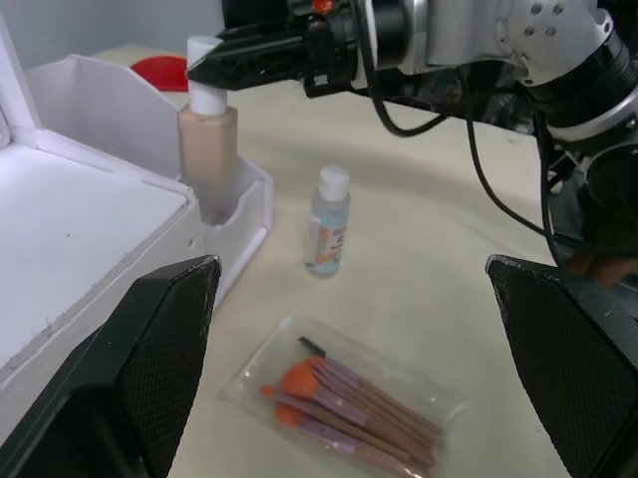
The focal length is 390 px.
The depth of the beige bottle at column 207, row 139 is 28.4 cm.
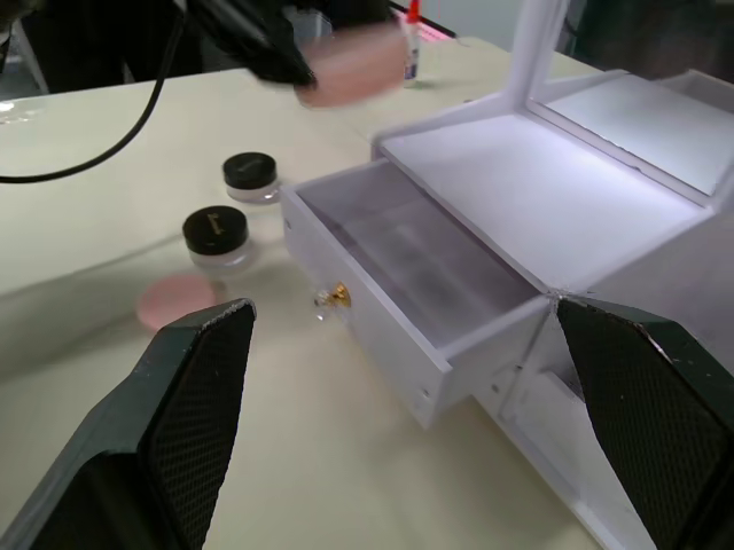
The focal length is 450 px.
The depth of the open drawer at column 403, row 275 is 26.1 cm.
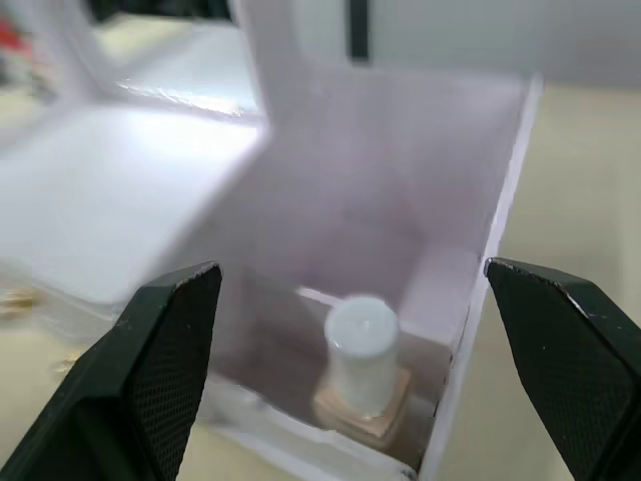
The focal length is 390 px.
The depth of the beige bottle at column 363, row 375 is 13.6 cm.
